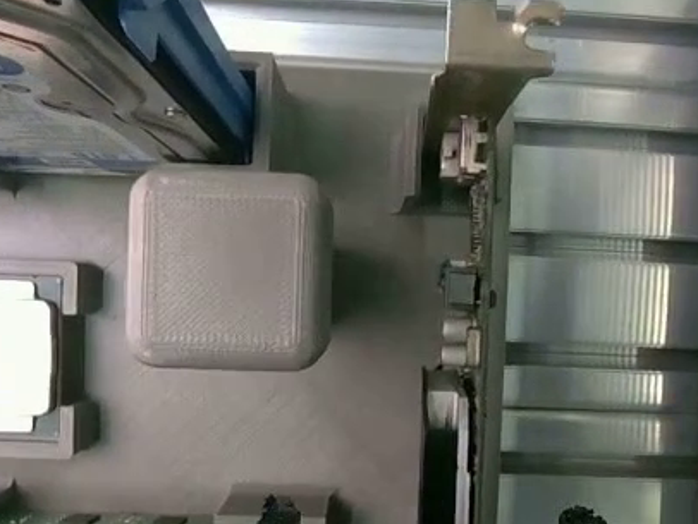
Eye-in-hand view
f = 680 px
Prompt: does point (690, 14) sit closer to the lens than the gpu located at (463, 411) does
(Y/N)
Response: N.

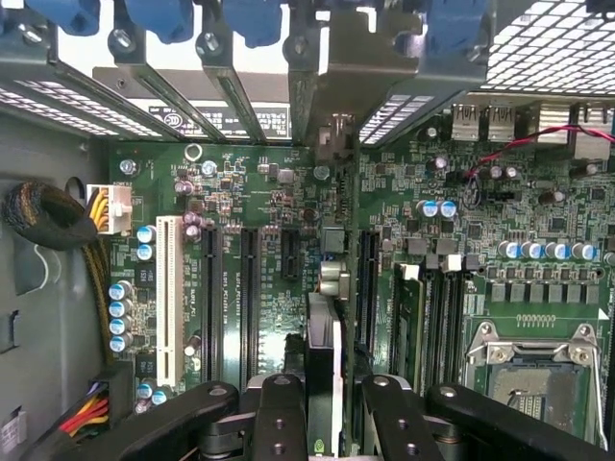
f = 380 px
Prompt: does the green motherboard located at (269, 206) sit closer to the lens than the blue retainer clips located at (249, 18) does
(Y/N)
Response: N.

